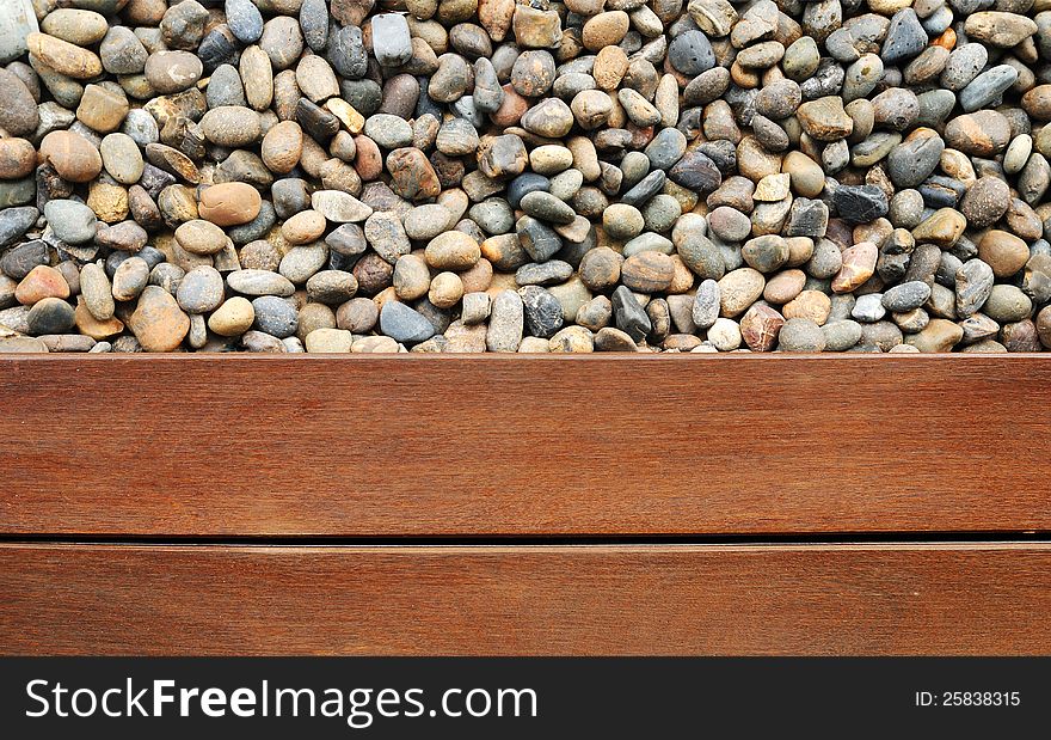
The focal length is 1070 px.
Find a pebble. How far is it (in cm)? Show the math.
Location: (158, 320)
Edge pixels: (146, 286), (170, 350)
Size in the image = √((170 - 146)² + (350 - 286)²) = 68 px
Physical size ≈ 4.1 cm
Distance from the camera = focal length · physical size / size in the image = 1070 · 4.1 / 68 = 64.5 cm
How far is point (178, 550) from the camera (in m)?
0.626
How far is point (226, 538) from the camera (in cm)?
63.0
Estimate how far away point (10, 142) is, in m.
0.633
